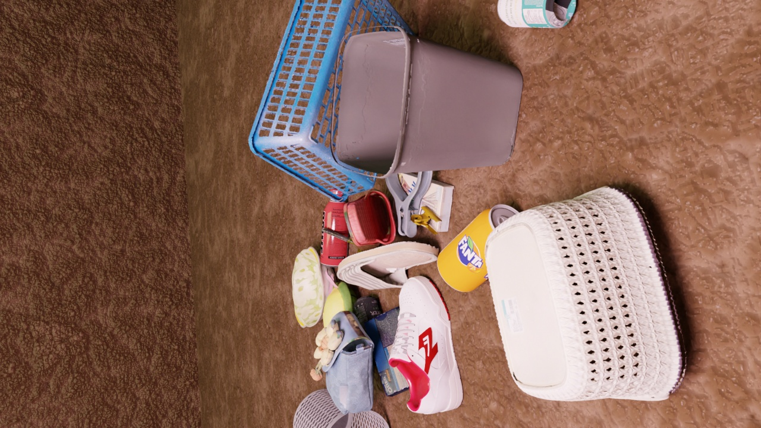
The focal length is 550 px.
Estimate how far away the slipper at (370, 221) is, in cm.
99.2
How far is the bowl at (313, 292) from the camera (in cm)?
134.8
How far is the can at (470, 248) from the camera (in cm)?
81.1
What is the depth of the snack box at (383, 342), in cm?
103.6
